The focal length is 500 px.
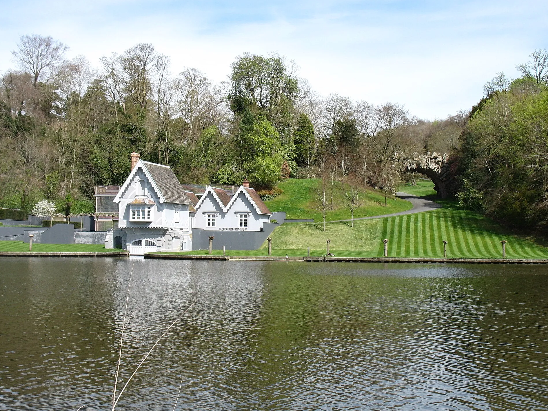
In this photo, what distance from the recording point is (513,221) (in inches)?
2118

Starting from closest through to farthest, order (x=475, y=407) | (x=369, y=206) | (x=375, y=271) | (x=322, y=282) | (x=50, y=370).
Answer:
(x=475, y=407) < (x=50, y=370) < (x=322, y=282) < (x=375, y=271) < (x=369, y=206)

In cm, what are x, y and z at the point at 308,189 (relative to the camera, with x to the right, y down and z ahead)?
(529, -239, 7555)

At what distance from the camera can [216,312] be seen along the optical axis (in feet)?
64.9

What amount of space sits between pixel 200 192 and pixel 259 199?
8823 millimetres

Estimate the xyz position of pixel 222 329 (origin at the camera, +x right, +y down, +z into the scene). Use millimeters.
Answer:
(-1760, 4223, 16784)

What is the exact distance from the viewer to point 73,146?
70.7m

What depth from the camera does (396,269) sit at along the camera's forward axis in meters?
37.2

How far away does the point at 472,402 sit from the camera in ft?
34.6

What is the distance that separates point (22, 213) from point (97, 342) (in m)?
56.9

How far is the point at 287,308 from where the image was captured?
2062cm

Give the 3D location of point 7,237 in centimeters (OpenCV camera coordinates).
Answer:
(-3136, 374, 5830)

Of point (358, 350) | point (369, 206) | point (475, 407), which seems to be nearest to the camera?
point (475, 407)

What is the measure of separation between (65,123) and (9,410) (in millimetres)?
71333

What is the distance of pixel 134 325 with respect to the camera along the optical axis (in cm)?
1719

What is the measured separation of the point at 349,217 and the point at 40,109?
49341mm

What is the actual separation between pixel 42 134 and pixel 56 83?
8261 mm

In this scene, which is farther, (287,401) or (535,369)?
(535,369)

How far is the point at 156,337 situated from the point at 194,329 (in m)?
1.66

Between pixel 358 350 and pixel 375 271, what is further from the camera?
pixel 375 271

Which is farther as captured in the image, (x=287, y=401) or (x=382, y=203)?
(x=382, y=203)

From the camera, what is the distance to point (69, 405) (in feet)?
33.1

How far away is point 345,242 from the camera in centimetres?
5406
